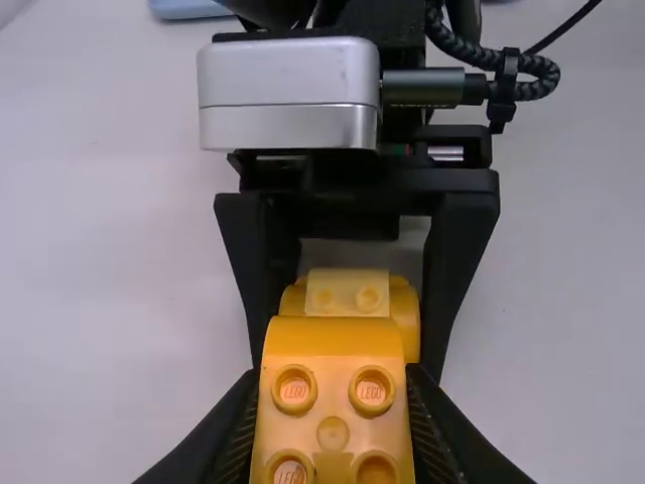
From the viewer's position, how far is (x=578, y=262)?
0.19 meters

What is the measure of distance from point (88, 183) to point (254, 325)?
0.617 feet

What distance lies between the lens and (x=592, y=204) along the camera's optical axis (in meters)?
0.21

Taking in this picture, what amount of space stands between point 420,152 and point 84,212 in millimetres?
215

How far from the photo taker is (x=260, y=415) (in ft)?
0.27

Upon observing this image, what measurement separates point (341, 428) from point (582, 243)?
0.589ft

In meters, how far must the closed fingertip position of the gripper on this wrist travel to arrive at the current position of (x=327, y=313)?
0.05

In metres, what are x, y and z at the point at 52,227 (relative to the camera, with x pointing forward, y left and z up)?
(0.241, 0.172, 0.011)

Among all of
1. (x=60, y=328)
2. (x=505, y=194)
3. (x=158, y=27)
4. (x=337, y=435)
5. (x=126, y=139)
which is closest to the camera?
(x=337, y=435)

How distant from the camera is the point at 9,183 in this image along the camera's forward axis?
10.63 inches

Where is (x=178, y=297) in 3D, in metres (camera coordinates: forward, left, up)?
(0.202, 0.079, -0.027)

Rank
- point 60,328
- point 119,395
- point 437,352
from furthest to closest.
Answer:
point 60,328 → point 119,395 → point 437,352

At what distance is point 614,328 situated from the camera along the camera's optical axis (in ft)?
0.57

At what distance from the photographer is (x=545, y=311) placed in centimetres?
18.0

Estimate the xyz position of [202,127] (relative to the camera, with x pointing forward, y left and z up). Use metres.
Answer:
(0.095, 0.031, 0.029)

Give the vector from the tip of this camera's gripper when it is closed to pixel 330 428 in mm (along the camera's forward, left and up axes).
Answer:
(-16, 1, -2)

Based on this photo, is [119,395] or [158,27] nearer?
[119,395]

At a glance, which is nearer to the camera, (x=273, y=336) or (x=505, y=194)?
(x=273, y=336)

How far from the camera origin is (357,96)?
8.4 cm

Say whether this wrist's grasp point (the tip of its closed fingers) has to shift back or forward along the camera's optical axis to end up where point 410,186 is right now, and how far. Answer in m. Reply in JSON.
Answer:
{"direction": "forward", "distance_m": 0.043}

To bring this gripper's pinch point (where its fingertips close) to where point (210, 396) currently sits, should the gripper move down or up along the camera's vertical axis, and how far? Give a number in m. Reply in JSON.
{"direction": "down", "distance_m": 0.031}

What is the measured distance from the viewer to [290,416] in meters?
0.08

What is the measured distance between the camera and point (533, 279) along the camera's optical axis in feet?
0.62

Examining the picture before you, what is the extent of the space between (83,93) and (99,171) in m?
0.11

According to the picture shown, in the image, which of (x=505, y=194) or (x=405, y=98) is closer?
(x=405, y=98)

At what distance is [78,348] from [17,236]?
10.1 cm
